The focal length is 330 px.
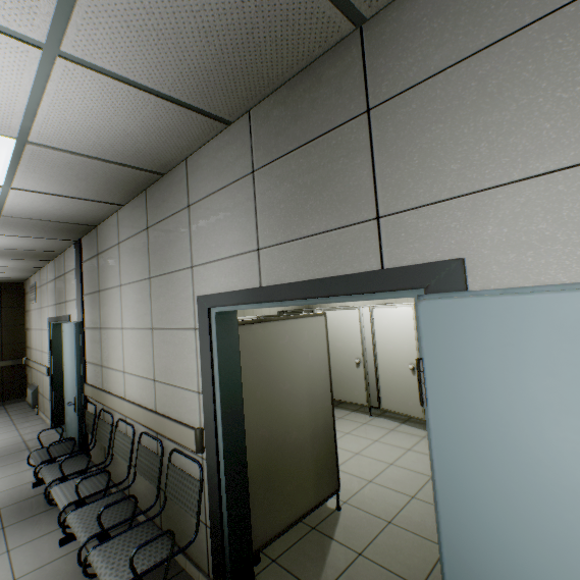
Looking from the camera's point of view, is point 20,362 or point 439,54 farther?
point 20,362

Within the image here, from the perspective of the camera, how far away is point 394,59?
136 cm

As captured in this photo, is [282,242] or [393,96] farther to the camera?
[282,242]

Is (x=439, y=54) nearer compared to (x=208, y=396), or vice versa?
(x=439, y=54)

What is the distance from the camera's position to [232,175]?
2167 mm

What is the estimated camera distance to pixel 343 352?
6.21 metres

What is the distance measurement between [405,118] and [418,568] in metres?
3.11

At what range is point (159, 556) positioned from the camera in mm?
2197

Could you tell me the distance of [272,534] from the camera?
8.79 ft

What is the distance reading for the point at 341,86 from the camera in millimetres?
1546

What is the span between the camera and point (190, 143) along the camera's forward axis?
7.66 feet

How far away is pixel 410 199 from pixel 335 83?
0.73m

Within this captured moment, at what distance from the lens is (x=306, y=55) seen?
1.60 meters

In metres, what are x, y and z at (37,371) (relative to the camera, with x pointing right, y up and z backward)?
(-6.08, -1.95, -7.81)

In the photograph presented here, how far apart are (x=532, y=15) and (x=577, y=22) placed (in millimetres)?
135

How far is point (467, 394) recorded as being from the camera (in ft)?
3.59

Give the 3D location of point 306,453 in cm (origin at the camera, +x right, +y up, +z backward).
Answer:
(15, -150, -303)

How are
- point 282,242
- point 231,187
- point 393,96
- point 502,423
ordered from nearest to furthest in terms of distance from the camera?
point 502,423
point 393,96
point 282,242
point 231,187

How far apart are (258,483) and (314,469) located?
0.69 meters

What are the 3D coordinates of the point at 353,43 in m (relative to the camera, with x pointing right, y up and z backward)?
(0.29, 1.14, -1.50)

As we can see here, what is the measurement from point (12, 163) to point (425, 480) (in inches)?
195

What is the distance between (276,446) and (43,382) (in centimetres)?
703

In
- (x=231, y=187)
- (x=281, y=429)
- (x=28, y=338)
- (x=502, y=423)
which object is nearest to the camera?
(x=502, y=423)
